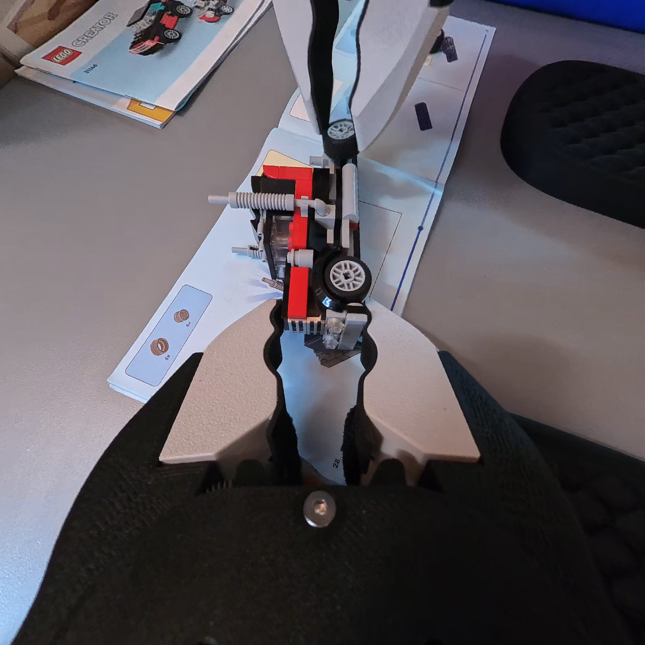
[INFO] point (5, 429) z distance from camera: 12.9 centimeters
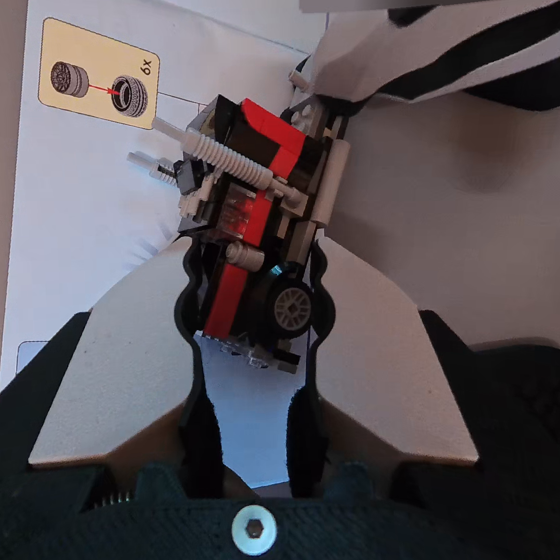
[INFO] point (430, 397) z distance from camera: 7.4 centimeters
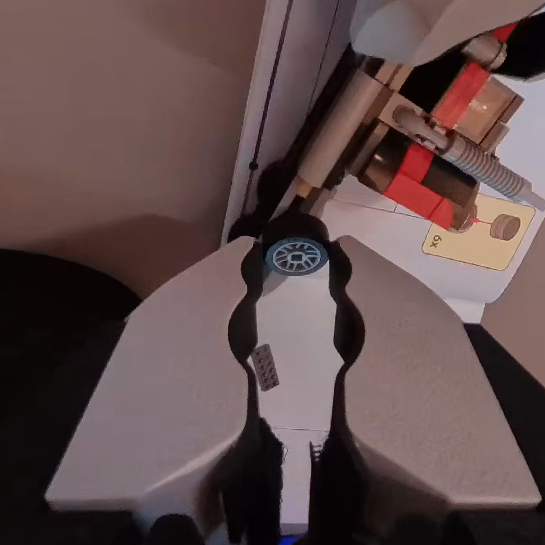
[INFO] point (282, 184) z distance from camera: 15.0 centimeters
